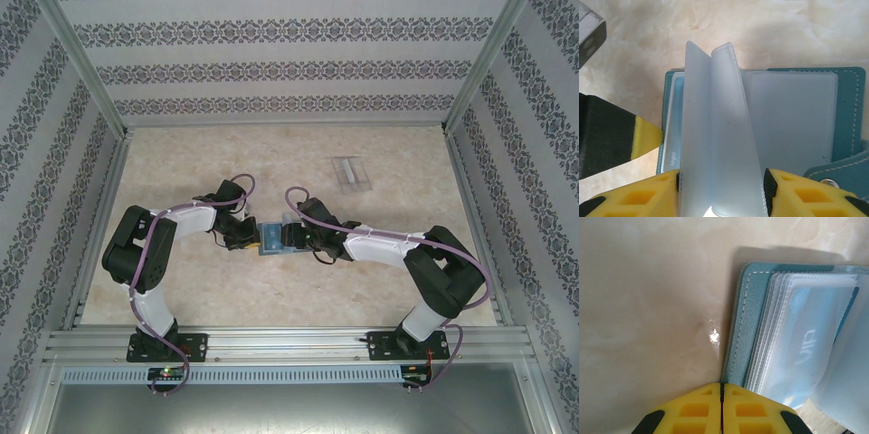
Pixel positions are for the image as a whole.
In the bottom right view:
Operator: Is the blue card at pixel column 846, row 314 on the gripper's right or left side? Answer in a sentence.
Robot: For alignment with the blue card at pixel column 846, row 314, the direction of travel is right.
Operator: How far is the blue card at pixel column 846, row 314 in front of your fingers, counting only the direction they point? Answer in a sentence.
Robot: Along where the gripper points, the separation between its tips and the blue card at pixel column 846, row 314 is 2 centimetres.
